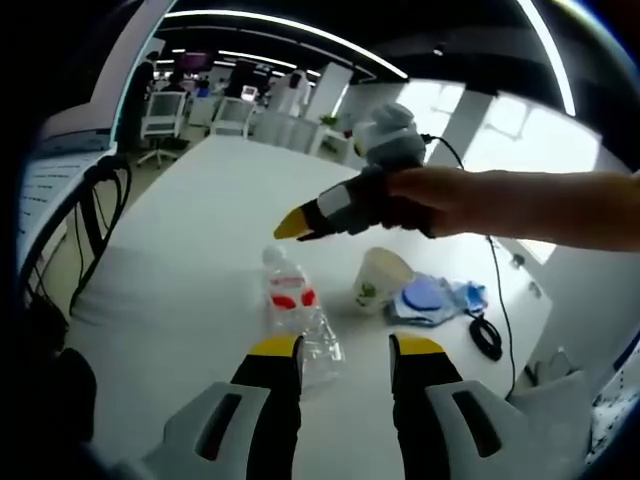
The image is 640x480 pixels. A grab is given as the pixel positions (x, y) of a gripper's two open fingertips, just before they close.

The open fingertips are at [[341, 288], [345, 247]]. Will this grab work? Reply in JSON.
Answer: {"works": false, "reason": "misses"}

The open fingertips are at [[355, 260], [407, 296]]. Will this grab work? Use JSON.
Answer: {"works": true}

